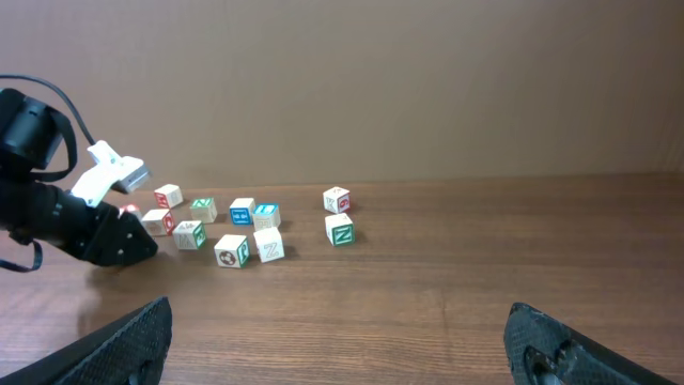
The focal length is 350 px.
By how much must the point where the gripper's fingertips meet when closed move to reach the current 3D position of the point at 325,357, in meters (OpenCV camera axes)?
(-0.011, 0.110, 0.207)

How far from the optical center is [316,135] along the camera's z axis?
1.998 feet

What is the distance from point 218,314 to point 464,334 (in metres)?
0.24

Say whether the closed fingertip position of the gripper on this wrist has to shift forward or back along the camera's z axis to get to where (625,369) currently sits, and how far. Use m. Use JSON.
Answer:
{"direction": "back", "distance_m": 0.034}

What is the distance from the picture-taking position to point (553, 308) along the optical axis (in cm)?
33.0

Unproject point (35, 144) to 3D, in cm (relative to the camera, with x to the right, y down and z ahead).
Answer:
(-29.5, -4.5, 33.4)

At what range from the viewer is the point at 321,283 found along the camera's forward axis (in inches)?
15.34

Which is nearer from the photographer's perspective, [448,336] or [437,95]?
[448,336]

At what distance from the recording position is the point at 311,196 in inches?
23.52

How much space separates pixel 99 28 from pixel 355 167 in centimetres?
47.9

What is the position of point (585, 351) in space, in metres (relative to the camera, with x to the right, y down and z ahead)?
(0.048, 0.031, 0.067)

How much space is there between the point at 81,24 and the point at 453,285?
68.1cm

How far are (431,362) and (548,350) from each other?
0.24 metres

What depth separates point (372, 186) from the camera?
2.006ft

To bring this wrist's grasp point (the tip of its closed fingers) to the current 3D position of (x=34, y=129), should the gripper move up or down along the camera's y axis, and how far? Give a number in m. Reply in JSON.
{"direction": "up", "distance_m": 0.095}

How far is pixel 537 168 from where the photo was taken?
0.60 meters

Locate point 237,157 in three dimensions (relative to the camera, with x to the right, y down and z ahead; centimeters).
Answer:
(-18.7, -6.2, 64.1)

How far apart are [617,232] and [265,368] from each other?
449mm

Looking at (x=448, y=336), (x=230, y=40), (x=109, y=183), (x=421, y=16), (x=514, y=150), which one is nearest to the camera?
(x=448, y=336)

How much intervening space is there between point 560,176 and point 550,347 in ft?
2.03

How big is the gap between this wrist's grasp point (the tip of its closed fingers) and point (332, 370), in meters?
0.23

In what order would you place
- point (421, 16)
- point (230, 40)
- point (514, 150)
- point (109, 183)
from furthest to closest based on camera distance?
point (514, 150)
point (230, 40)
point (421, 16)
point (109, 183)

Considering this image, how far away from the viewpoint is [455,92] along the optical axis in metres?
0.56

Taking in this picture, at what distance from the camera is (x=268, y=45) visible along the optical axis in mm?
548

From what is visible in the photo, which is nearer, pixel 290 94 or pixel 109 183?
pixel 109 183

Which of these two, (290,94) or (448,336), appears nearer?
(448,336)

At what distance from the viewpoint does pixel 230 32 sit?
54.5cm
